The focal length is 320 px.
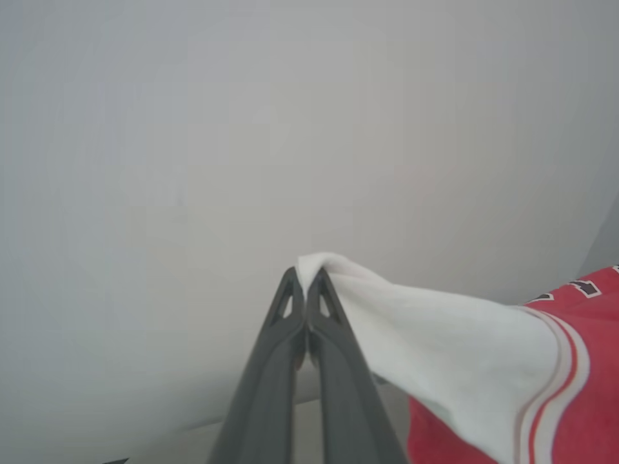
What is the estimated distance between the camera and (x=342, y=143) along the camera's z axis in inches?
15.36

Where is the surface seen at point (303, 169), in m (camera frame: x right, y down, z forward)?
(-0.008, -0.079, 0.400)

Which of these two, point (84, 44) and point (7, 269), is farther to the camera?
point (7, 269)

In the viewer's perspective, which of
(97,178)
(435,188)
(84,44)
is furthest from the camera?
(435,188)

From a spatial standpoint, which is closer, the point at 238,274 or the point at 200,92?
the point at 200,92

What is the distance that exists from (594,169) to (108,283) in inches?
29.78

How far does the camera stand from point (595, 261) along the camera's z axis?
629 millimetres

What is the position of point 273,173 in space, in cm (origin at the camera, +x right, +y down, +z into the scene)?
(-4.5, -7.4, 39.5)

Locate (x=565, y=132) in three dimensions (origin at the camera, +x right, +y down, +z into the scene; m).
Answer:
(0.368, -0.143, 0.436)

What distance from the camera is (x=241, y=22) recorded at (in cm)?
30.0

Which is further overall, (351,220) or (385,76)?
(351,220)

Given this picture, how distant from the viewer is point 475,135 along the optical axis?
1.362 feet

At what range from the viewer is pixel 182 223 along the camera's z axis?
41.0cm

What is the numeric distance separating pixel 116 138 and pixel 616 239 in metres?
0.868

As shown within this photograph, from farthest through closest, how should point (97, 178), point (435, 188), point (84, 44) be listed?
point (435, 188) > point (97, 178) > point (84, 44)

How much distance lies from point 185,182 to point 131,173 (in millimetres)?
60

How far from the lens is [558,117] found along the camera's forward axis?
0.420 m

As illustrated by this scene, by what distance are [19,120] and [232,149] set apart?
21.9 centimetres

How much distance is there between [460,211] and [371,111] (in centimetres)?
22.6

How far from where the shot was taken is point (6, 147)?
12.65 inches

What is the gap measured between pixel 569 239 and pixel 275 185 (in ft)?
1.824

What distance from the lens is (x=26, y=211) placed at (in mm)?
361

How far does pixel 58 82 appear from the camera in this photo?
0.982 feet
